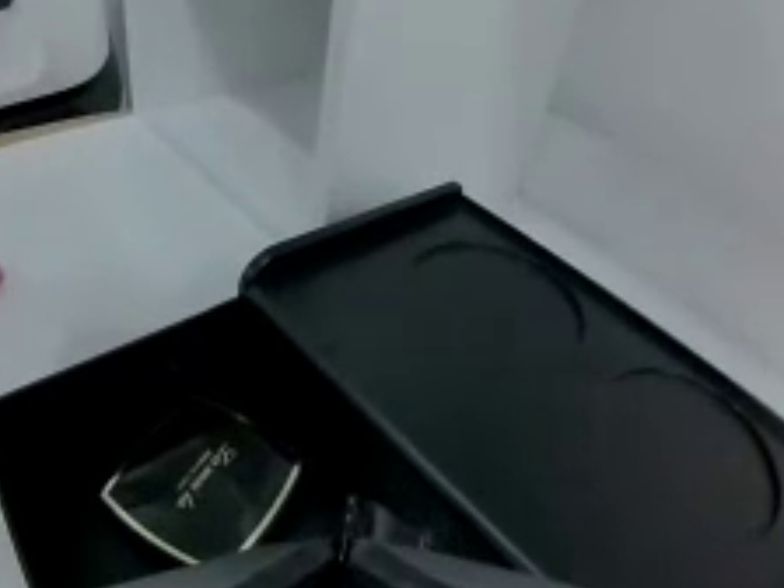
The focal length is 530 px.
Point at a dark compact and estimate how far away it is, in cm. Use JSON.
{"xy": [197, 488], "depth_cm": 19.3}
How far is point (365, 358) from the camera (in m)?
0.198
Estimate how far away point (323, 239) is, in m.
0.232
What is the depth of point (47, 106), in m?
0.741
